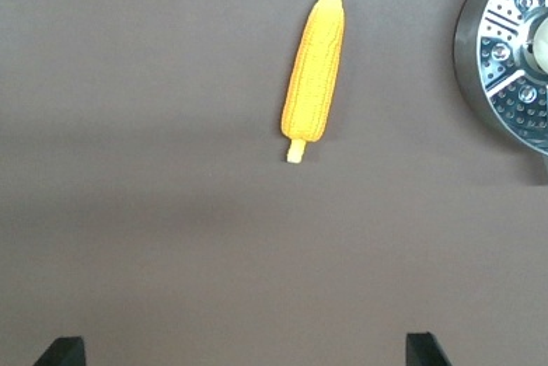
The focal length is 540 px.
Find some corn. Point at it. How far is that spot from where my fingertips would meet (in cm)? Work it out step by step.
Where the fingertips would meet: at (248, 342), depth ≈ 16.4 cm
Corn: at (313, 80), depth ≈ 60.5 cm
Ahead = object depth - fingertip depth = 60.5 - 16.4 = 44.1 cm
Right of the fingertips ≈ 4.4 cm
Down from the fingertips ≈ -13.2 cm
Straight-line distance = sqrt(ahead^2 + right^2 + down^2) = sqrt(44.1^2 + 4.4^2 + (-13.2)^2) = 46.2 cm
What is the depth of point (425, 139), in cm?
65.4
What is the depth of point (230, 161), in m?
0.659
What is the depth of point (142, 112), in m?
0.648
